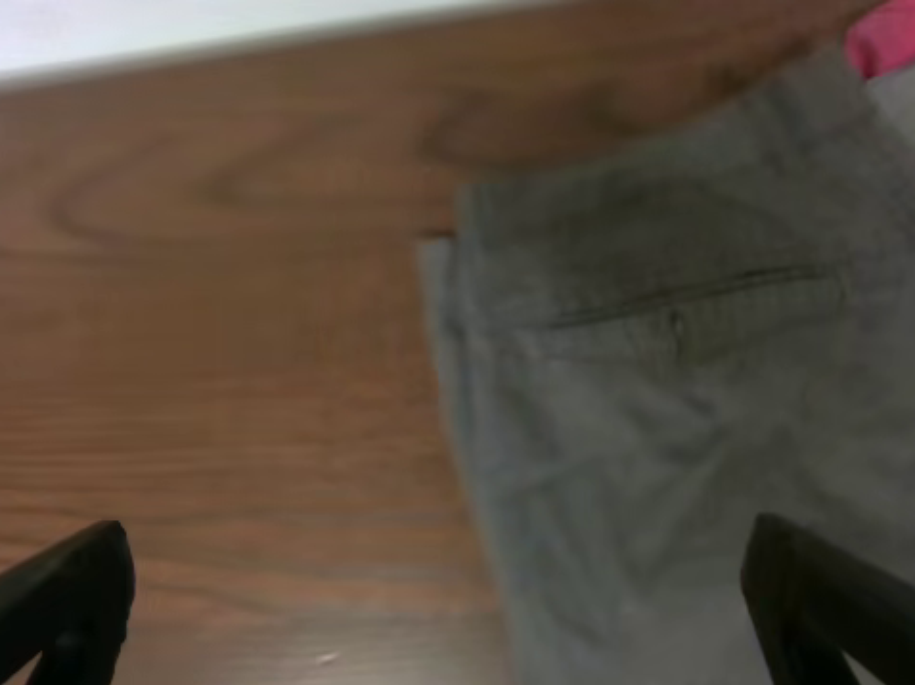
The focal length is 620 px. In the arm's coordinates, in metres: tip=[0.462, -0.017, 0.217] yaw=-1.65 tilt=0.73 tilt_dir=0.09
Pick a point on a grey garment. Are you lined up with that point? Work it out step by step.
Grey garment: at (741, 303)
Going straight down, the gripper lands at: (502, 543)
Error right in the picture: about 0.116 m
Error up in the picture: about 0.109 m
Picture right, in the arm's axes = (cos(yaw), sin(yaw)) = (cos(-1.65), sin(-1.65)) = (-0.079, -0.997)
Picture up, in the arm's axes = (-sin(yaw), cos(yaw)) = (0.997, -0.079)
Move = error right * picture right + error up * picture up = 0.116 * (-0.079, -0.997) + 0.109 * (0.997, -0.079) = (0.100, -0.124) m
Goal = tip + move = (0.462, -0.017) + (0.100, -0.124) = (0.562, -0.141) m
Length of the move = sqrt(0.100^2 + (-0.124)^2) = 0.159 m
Lined up (within 0.02 m)? 0.159 >= 0.02, so no
